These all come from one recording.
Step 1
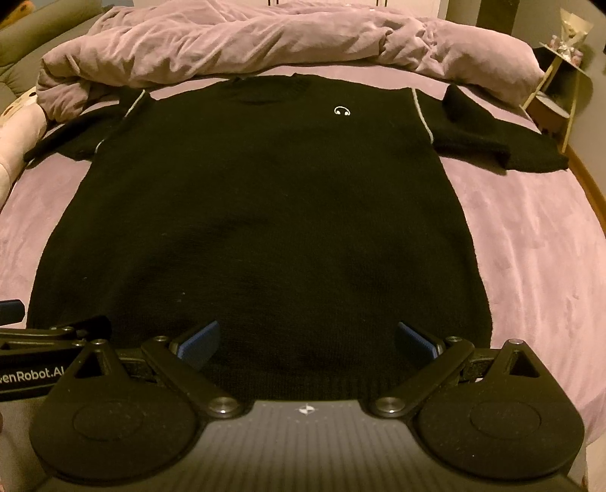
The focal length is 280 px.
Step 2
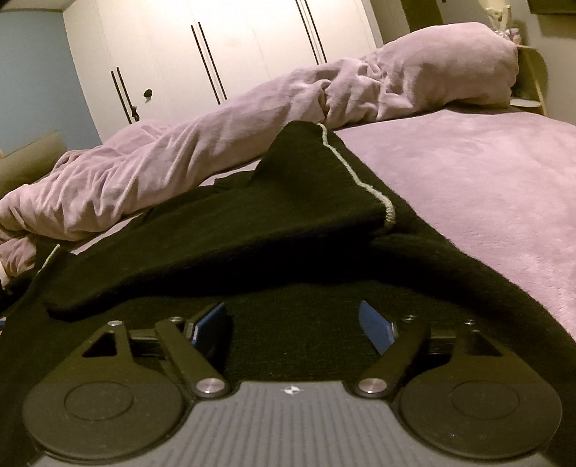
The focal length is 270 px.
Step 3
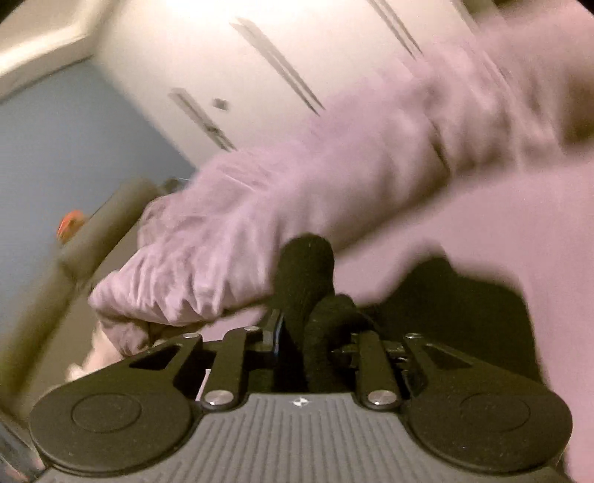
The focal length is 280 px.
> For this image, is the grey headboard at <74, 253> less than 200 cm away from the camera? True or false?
True.
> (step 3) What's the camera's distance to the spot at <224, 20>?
140.2 cm.
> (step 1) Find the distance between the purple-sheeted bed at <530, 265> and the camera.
27.7 cm.
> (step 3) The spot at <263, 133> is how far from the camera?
203.5 cm.
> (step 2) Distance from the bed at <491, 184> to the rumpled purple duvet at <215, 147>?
46.7 cm.
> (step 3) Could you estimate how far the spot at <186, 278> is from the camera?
56.9 cm.
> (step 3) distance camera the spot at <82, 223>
125.9 cm.
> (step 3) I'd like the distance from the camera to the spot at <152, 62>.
167.9 cm.
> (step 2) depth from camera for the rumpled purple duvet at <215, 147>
50.5 cm.
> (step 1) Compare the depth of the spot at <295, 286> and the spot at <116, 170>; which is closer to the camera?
The spot at <295, 286>.
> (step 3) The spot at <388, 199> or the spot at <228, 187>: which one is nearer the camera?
The spot at <388, 199>.
